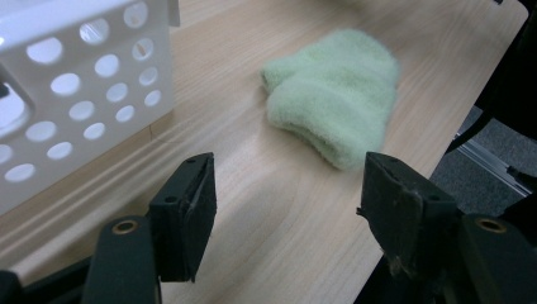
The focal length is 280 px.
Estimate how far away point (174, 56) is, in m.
0.180
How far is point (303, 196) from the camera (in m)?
0.149
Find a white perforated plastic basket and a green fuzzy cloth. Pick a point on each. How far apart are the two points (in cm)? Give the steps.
White perforated plastic basket: pixel (86, 58), depth: about 9.2 cm
Green fuzzy cloth: pixel (331, 84), depth: about 16.9 cm
Gap across the image: about 10.0 cm
Depth gap = 16.9 - 9.2 = 7.7 cm
Straight-line distance = sqrt(gap across the image^2 + depth gap^2) = sqrt(10.0^2 + 7.7^2) = 12.6 cm
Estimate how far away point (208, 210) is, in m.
0.087
